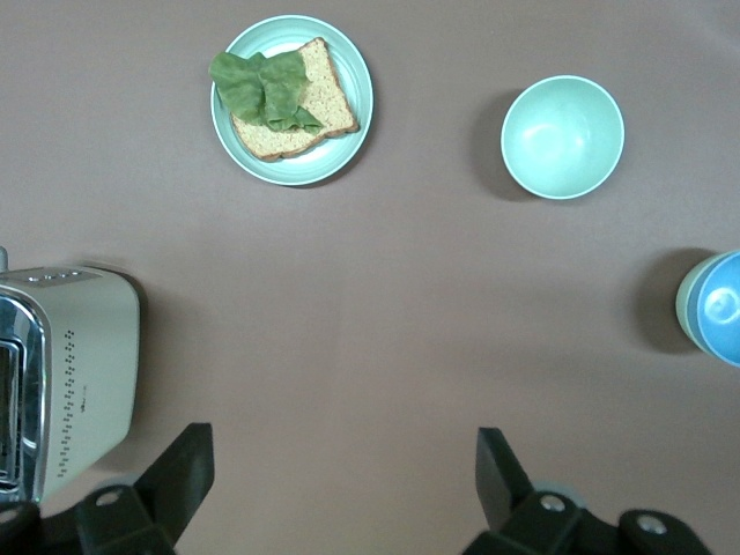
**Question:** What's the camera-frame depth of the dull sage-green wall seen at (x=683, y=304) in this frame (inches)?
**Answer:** 20.6 in

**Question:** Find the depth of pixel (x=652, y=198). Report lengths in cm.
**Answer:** 55.0 cm

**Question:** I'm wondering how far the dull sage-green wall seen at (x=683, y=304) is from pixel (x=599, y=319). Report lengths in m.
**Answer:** 0.093 m

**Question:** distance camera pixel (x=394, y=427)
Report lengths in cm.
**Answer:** 60.7 cm

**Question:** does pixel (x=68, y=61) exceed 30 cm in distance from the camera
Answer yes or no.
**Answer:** yes

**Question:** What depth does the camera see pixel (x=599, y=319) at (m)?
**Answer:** 0.572 m

